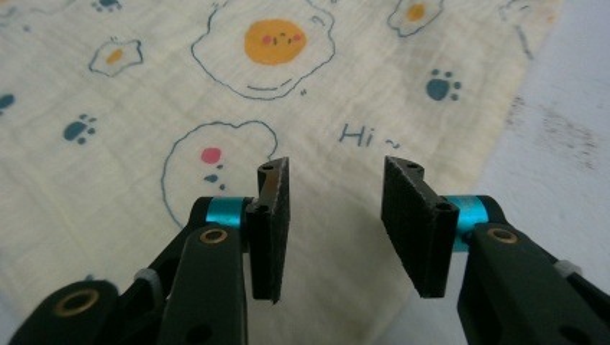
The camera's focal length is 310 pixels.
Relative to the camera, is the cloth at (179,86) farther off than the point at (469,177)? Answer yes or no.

Yes

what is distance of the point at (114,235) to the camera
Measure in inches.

About 4.6 inches from the camera.

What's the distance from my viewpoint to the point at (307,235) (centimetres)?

It's 11.3 centimetres away.

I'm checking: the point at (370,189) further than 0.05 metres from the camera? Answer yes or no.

Yes

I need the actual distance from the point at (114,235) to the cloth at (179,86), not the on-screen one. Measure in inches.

The distance is about 3.0 inches.

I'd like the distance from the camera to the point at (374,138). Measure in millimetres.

Maybe 133 millimetres.

